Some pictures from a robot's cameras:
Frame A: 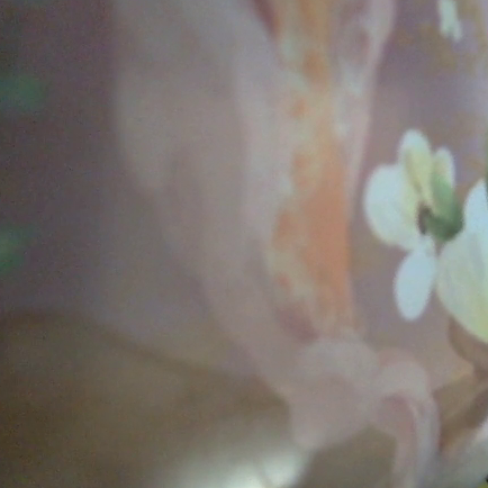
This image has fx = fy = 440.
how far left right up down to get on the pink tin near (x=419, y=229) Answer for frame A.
1.3 cm to the right and 5.1 cm up to line up with the pink tin near (x=419, y=229).
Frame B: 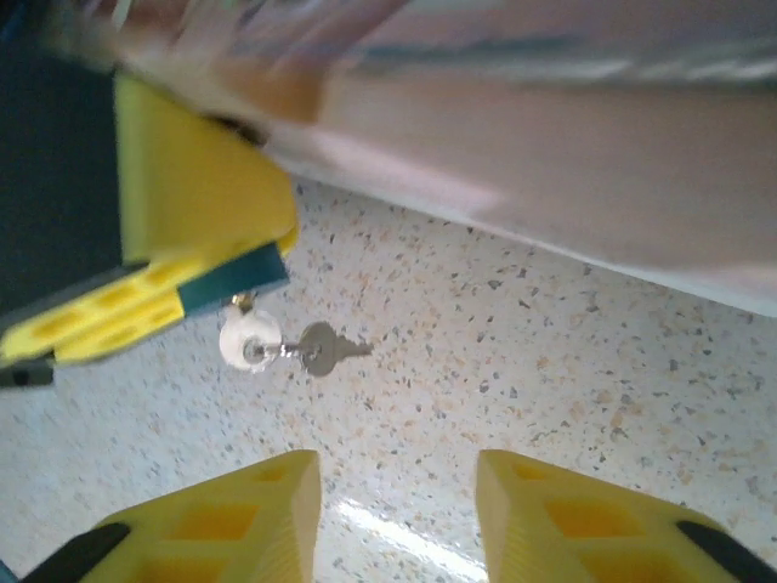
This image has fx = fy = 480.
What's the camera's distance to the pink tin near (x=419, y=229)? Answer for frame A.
Estimated at 5.4 cm.
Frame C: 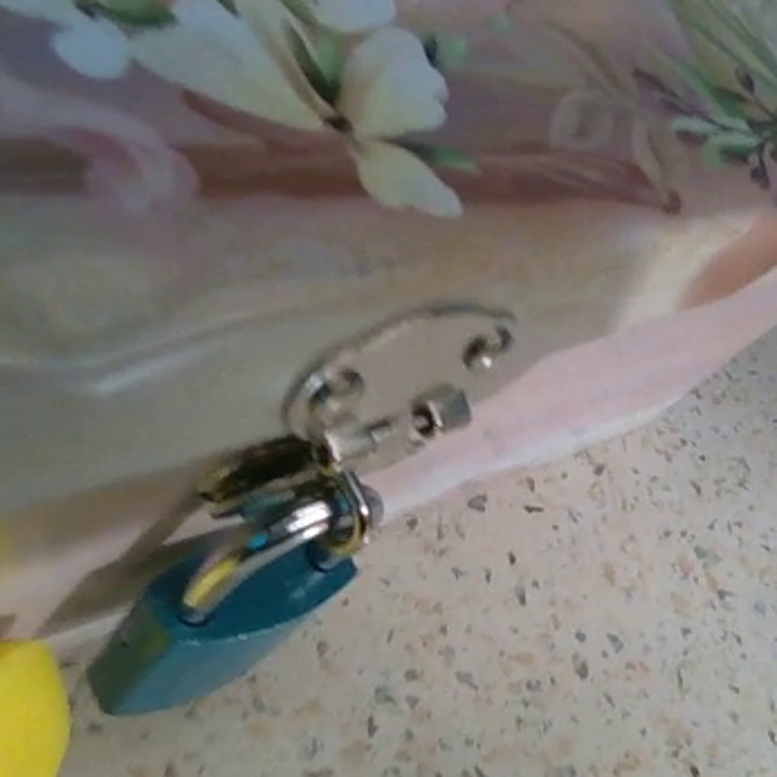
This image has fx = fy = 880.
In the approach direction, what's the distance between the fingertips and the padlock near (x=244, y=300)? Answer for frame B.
It's 3.0 cm.
